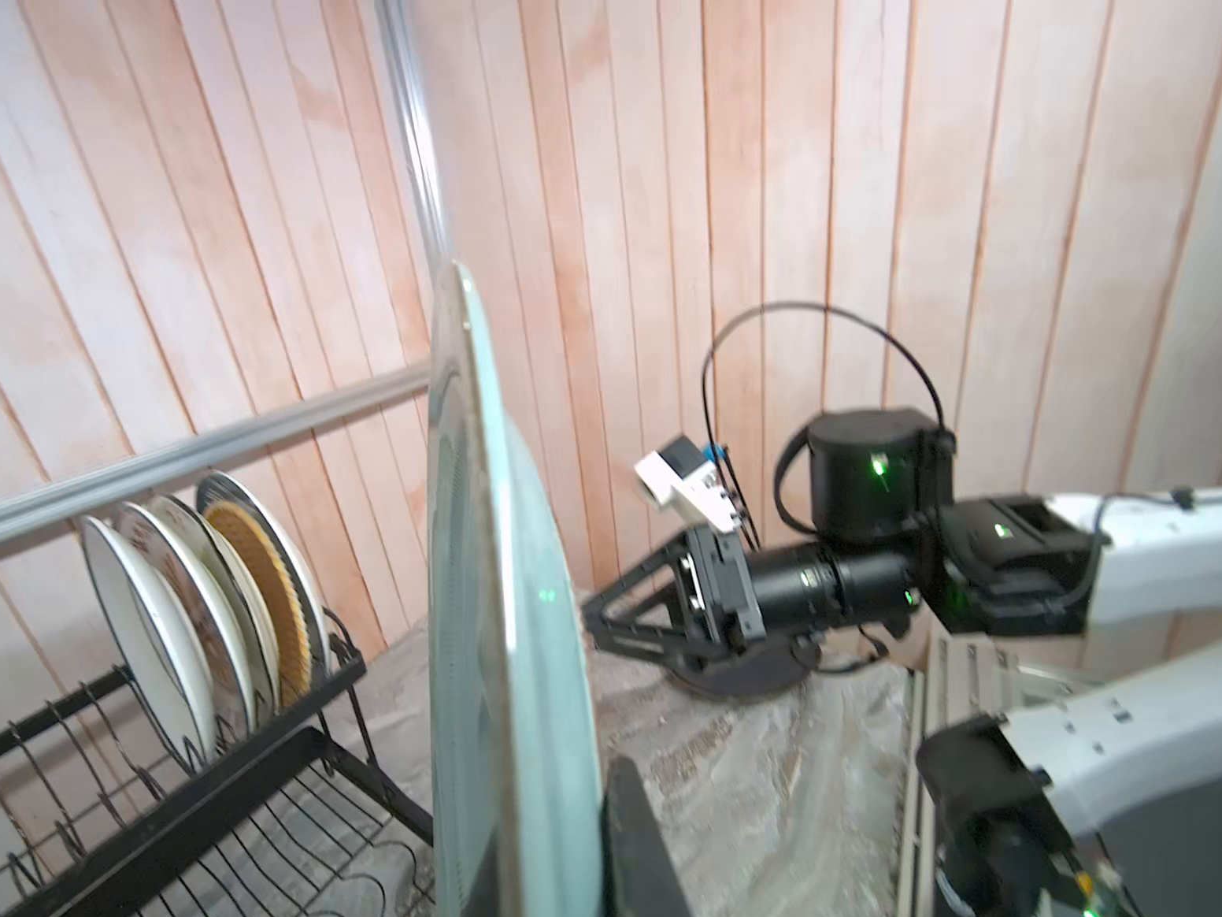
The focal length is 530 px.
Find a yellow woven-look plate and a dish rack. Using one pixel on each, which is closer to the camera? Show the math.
Yellow woven-look plate: at (275, 588), depth: about 39.8 cm
Dish rack: at (270, 844), depth: about 57.1 cm
Comparison: 39.8 < 57.1
Closer: yellow woven-look plate
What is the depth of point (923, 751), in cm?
41.7
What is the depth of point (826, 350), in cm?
65.7
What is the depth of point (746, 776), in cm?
56.3
